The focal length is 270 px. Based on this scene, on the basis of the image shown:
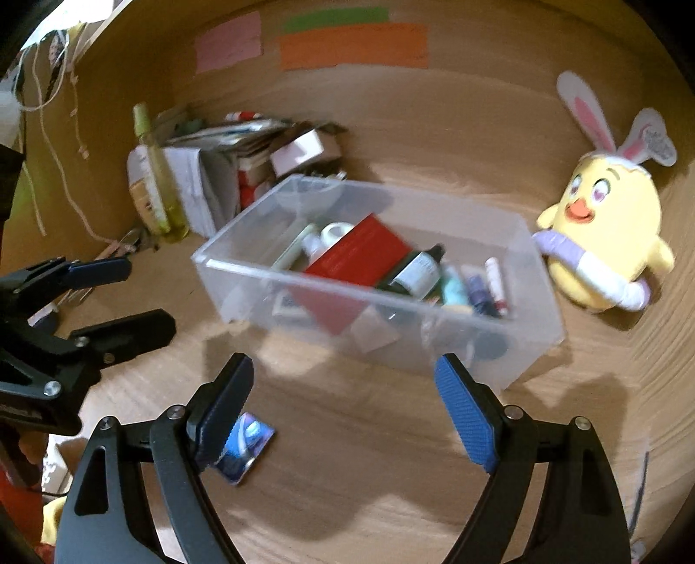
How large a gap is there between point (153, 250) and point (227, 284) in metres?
0.259

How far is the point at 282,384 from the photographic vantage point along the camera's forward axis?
189mm

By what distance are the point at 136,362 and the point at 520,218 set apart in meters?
0.407

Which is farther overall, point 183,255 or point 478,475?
point 183,255

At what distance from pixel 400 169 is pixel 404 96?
0.355ft

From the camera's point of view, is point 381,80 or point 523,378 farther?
point 381,80

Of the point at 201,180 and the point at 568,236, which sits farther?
the point at 201,180

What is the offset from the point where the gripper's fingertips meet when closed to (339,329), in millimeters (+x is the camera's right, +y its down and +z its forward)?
(-4, -8, 54)

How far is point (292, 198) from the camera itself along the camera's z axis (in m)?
0.294

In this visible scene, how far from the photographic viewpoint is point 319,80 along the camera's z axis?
0.960ft

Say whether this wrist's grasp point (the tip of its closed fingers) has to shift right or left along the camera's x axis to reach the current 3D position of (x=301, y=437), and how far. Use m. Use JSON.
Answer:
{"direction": "left", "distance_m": 0.029}

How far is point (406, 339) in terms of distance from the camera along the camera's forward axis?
6.46 inches

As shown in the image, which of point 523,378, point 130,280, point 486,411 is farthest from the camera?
point 130,280

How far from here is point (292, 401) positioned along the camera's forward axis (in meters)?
0.178

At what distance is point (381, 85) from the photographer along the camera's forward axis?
0.898 feet

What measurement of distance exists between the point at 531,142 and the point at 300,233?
32.3 centimetres

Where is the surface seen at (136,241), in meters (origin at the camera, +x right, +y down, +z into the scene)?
(-0.340, -0.076, 0.340)

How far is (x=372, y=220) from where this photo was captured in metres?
0.261

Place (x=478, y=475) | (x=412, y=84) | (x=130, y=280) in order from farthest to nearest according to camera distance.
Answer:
(x=130, y=280) > (x=412, y=84) > (x=478, y=475)

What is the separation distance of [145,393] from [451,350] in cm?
24.7

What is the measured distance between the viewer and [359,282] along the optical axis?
0.741 ft

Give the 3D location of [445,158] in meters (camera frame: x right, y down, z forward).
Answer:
(0.137, -0.173, 0.312)

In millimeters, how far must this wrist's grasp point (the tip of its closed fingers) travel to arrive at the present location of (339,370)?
74

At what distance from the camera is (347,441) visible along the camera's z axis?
15.6cm

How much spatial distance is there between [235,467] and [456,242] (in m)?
0.290

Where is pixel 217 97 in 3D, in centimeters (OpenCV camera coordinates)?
(-22.0, -33.5, 34.4)

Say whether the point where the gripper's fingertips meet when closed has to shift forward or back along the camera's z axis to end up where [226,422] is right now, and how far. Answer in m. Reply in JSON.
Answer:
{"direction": "back", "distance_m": 0.053}
